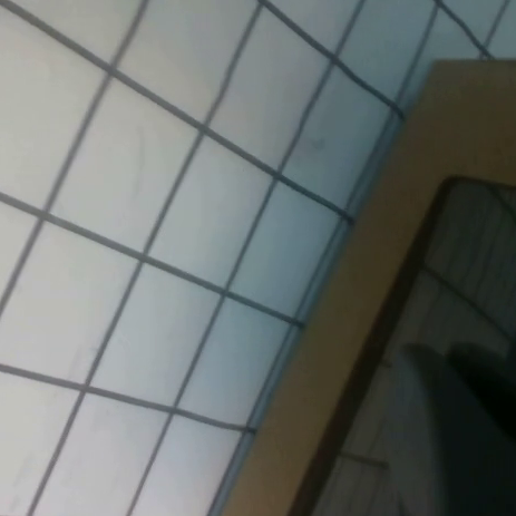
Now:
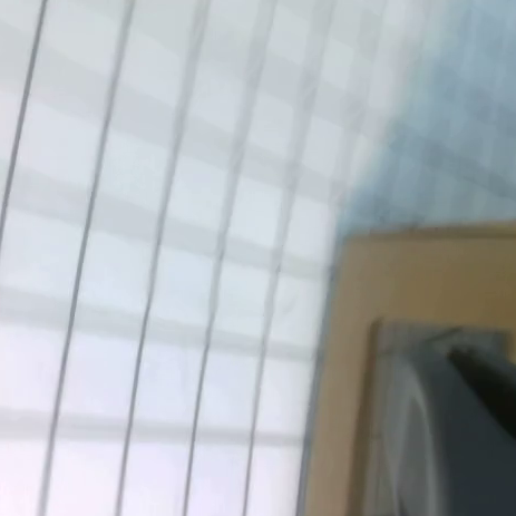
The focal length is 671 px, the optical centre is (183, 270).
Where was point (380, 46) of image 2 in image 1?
out of view
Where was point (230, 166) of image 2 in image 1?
out of view
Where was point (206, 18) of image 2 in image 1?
out of view
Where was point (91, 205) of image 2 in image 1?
out of view
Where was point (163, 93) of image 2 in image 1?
out of view
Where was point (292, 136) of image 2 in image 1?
out of view
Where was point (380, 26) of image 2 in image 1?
out of view
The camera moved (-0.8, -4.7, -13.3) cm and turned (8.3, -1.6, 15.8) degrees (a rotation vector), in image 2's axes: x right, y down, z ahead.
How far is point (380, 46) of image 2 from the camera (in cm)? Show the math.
Match in image 1: out of view, so can't triangulate
Depth by eye ≈ 48.0 cm
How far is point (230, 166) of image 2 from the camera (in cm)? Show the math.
Match in image 1: out of view, so can't triangulate
Depth by eye ≈ 39.8 cm
